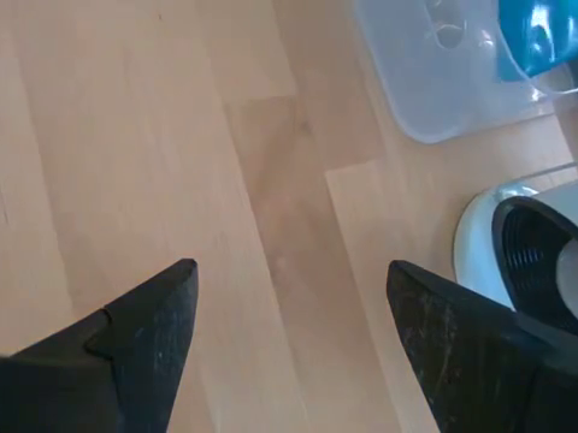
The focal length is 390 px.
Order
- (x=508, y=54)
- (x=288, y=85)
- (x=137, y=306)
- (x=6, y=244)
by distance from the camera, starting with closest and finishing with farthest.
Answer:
1. (x=137, y=306)
2. (x=6, y=244)
3. (x=508, y=54)
4. (x=288, y=85)

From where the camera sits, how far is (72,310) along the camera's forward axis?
0.156 m

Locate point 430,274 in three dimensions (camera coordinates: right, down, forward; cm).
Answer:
(3.3, 1.4, 9.6)

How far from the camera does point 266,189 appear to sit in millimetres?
204

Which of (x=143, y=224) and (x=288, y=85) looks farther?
(x=288, y=85)

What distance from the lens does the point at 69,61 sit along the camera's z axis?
0.173 meters

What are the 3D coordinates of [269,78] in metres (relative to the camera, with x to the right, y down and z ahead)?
(-0.012, -0.077, 0.217)

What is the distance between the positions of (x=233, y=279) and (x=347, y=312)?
6.6cm

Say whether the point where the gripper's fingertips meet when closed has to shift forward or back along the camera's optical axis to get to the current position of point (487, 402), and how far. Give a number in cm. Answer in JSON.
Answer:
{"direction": "back", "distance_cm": 4.0}

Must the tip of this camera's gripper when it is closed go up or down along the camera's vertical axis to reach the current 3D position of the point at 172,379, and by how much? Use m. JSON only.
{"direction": "down", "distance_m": 0.021}

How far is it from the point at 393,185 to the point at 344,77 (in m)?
0.072

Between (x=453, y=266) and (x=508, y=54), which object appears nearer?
(x=508, y=54)

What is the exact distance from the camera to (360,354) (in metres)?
0.209

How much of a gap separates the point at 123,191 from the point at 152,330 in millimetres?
115

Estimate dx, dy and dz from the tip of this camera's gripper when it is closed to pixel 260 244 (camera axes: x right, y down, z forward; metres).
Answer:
(-0.014, -0.004, 0.087)

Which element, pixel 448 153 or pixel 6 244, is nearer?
pixel 6 244

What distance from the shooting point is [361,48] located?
0.815 ft

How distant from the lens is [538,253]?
19.8 centimetres

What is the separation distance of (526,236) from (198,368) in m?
0.168

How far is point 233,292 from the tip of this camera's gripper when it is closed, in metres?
0.083

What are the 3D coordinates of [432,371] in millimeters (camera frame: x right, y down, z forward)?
(30, 33, 86)

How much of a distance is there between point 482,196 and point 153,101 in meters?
0.205

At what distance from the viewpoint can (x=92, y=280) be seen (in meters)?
0.161

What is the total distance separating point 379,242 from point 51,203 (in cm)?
17.1

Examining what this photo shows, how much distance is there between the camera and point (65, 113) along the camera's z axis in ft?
0.552

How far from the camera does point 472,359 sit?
72 millimetres

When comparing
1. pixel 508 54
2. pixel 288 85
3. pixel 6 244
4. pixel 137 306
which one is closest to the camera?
pixel 137 306
